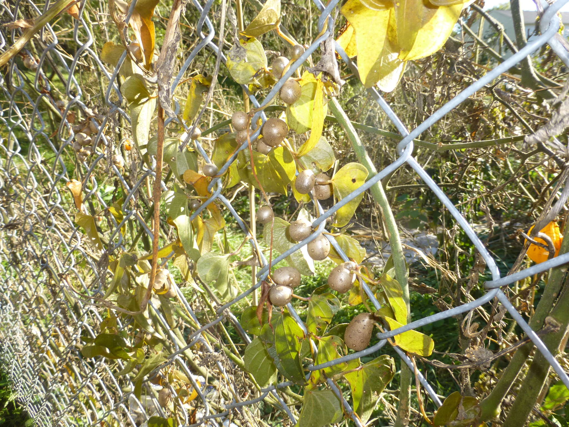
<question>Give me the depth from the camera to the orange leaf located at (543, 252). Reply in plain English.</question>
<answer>214 mm or so.</answer>
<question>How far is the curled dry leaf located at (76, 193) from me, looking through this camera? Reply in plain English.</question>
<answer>The curled dry leaf located at (76, 193) sits about 255 mm away.</answer>
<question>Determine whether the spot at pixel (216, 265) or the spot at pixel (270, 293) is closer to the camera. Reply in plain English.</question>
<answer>The spot at pixel (270, 293) sits closer.</answer>
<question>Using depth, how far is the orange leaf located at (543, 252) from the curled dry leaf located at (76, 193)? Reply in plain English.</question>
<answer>~237 mm</answer>
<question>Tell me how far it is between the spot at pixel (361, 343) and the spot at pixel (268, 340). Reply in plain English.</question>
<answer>42 mm or so.</answer>
